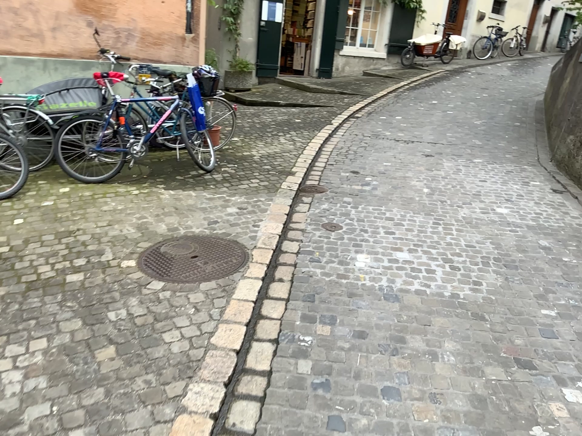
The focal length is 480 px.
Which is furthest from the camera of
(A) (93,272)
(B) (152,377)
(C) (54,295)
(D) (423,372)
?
(A) (93,272)

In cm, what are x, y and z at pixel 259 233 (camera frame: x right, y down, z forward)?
(-20, 12, 367)

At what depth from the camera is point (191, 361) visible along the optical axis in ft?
7.42

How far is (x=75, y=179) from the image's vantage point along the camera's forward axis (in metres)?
4.73

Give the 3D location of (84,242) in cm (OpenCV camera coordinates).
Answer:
(-144, 18, 344)

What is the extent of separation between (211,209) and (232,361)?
2.03 meters

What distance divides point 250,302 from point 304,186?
229 centimetres

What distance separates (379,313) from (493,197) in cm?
269

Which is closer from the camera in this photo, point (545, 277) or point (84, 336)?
point (84, 336)

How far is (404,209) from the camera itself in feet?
14.6

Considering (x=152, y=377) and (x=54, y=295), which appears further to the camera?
(x=54, y=295)

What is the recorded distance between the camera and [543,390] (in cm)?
225

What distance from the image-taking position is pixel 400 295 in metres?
3.01

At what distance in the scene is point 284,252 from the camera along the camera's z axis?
11.5 feet

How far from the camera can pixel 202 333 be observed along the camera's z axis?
8.08 ft

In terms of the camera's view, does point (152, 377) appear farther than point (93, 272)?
No

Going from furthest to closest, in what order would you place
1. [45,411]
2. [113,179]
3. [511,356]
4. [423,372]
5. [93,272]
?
[113,179]
[93,272]
[511,356]
[423,372]
[45,411]

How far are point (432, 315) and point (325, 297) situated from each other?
0.63 m

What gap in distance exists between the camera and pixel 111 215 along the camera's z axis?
3928 mm

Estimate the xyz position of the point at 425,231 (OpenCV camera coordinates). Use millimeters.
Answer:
(1139, 110, 3975)

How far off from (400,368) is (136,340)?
1.30 metres

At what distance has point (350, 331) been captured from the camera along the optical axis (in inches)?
103

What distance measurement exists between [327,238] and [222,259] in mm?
911
